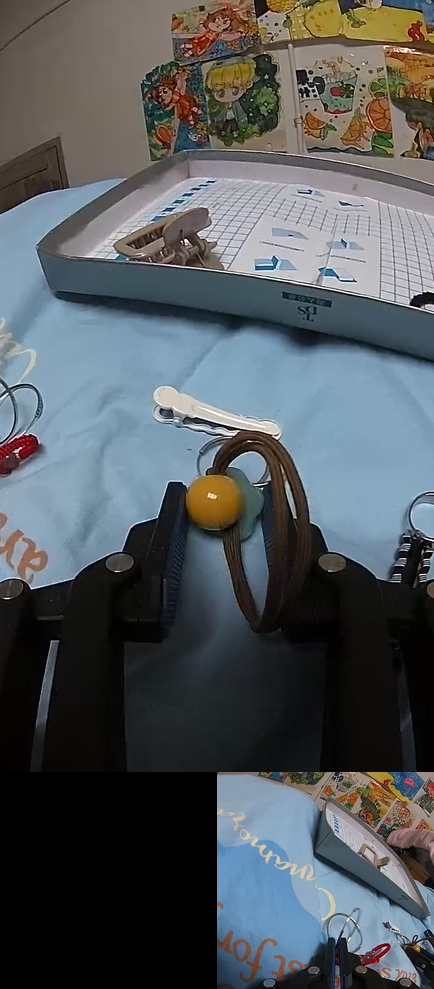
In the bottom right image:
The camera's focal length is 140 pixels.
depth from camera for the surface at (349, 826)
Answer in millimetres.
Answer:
355 millimetres
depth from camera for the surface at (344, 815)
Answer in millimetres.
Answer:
364 millimetres
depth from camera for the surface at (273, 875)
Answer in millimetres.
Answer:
108 millimetres
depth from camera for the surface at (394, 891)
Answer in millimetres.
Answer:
223 millimetres
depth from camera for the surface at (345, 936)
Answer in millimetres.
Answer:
124 millimetres
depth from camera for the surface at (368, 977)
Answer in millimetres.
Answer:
58 millimetres
